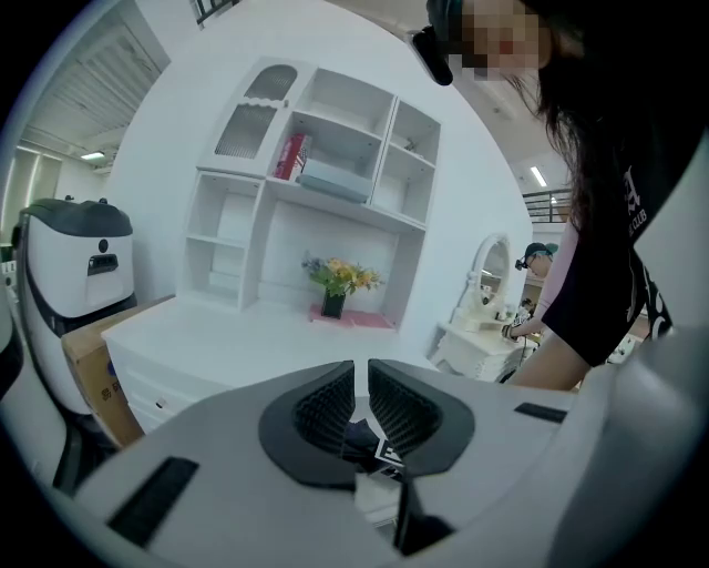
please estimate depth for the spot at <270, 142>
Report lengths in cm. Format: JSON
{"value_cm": 46.0}
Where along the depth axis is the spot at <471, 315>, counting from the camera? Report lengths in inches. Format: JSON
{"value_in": 44.6}
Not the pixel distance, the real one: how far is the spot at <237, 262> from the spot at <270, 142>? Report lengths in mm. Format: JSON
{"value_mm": 553}
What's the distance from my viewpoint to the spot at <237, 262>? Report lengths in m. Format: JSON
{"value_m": 0.718}
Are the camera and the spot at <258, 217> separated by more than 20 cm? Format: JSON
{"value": true}
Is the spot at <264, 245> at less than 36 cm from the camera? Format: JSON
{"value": false}
